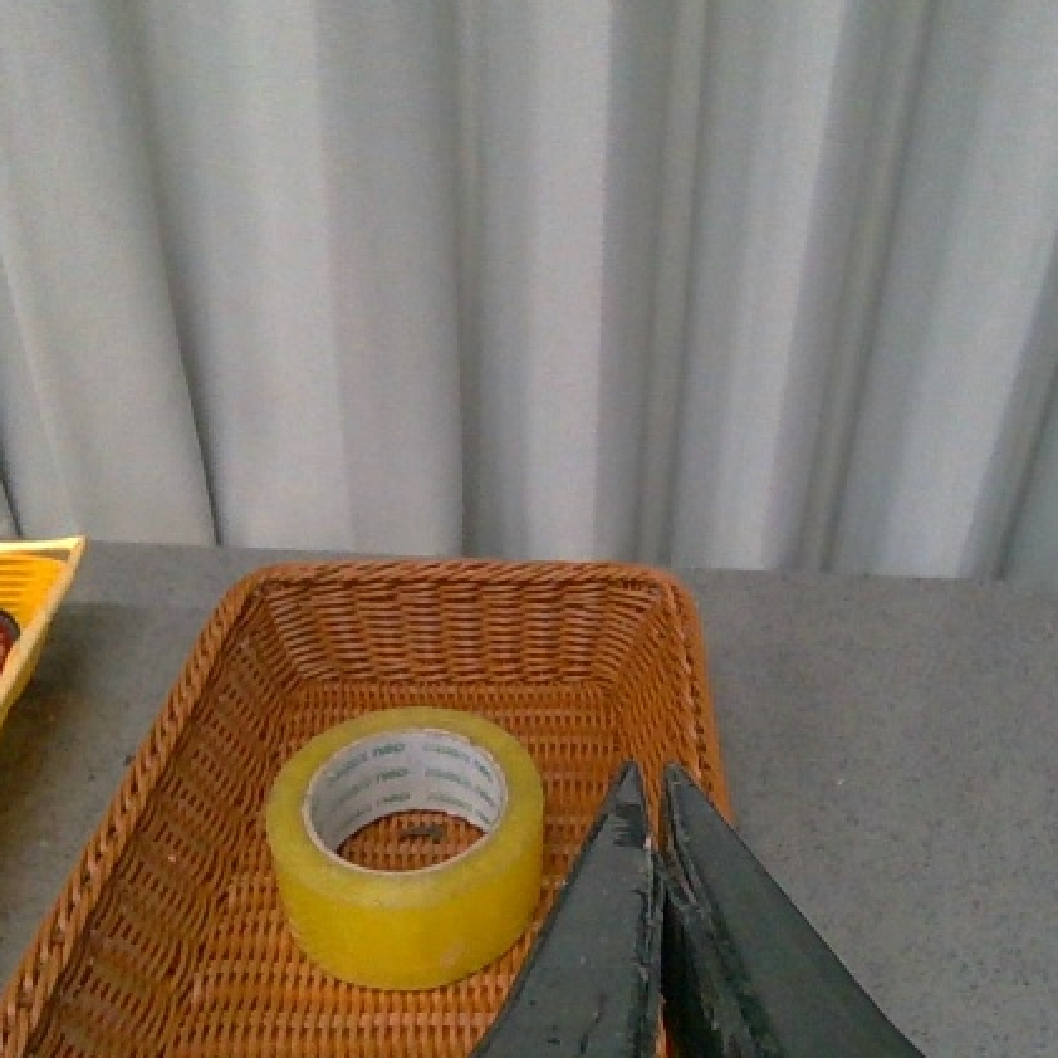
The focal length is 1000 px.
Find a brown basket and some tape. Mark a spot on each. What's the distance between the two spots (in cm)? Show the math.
Brown basket: at (164, 1021), depth ≈ 36.5 cm
Tape: at (415, 928), depth ≈ 36.0 cm
Gap across the image ≈ 10.0 cm
Depth gap = 36.5 − 36.0 = 0.5 cm
Straight-line distance = √(gap across the image² + depth gap²) = √(10.0² + 0.5²) = 10.0 cm
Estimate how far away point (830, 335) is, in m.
0.61
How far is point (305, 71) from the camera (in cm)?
51.4
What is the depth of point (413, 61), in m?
0.52
